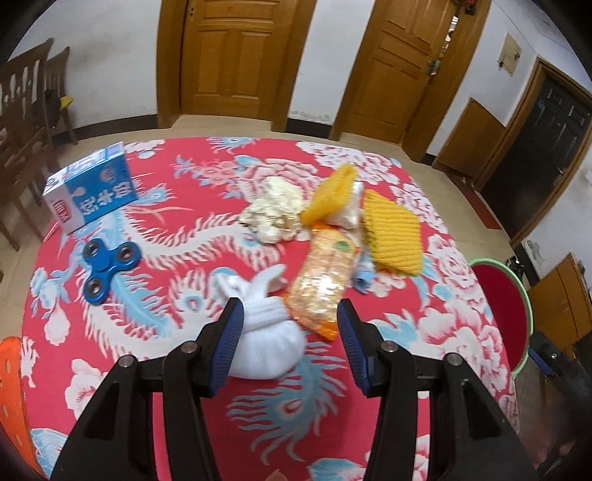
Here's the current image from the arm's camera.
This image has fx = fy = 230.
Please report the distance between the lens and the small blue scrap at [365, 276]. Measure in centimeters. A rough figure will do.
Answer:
about 19cm
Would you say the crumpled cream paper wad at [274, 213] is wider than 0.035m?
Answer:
yes
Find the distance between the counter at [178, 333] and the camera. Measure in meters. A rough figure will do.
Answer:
about 0.15m
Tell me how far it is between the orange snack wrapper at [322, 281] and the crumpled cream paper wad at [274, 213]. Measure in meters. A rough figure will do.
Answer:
about 0.07m
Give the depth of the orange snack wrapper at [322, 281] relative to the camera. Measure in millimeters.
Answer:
about 178mm
